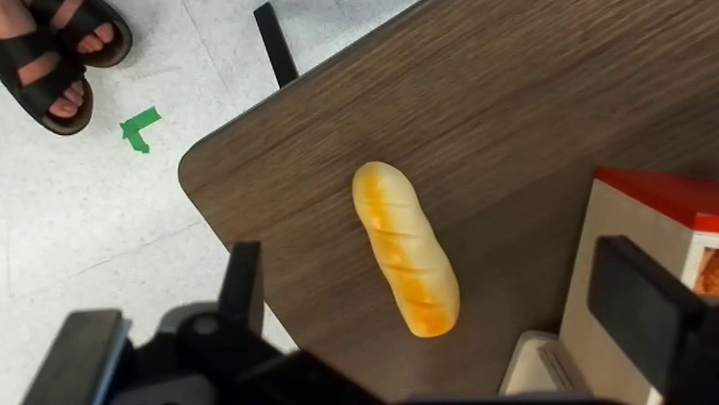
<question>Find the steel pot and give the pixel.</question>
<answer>not found</answer>
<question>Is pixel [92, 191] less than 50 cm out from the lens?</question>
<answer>no</answer>
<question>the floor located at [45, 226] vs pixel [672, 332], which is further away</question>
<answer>the floor located at [45, 226]</answer>
